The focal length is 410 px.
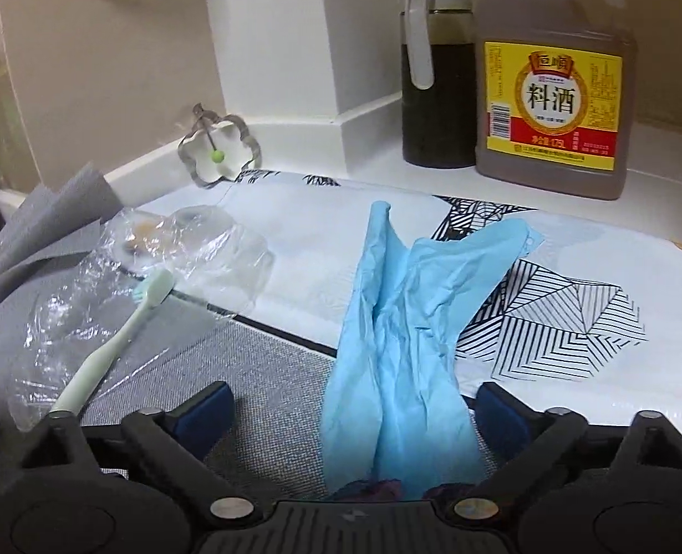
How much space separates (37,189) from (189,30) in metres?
0.215

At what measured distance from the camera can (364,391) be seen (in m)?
0.130

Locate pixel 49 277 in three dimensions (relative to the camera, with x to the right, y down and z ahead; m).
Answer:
(-0.221, -0.001, 0.259)

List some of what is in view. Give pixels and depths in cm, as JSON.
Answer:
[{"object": "beige tiled wall", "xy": [99, 59], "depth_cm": 28.6}, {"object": "white square column", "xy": [293, 20], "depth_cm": 32.3}]

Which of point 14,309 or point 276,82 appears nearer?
point 14,309

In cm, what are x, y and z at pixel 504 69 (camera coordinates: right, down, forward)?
(12.6, -16.5, 28.1)

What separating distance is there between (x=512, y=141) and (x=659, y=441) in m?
0.290

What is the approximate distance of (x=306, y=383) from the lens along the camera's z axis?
0.540ft

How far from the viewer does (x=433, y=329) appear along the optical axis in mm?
146

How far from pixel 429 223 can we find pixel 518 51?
16.5 centimetres

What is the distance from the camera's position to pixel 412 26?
0.955 ft

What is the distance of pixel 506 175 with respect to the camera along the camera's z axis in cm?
33.2

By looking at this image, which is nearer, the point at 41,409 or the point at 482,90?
the point at 41,409

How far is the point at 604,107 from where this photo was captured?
249mm

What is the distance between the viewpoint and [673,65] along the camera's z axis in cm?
26.3

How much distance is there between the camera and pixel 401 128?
395mm

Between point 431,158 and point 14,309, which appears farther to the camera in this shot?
point 431,158

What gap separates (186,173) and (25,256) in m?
0.181
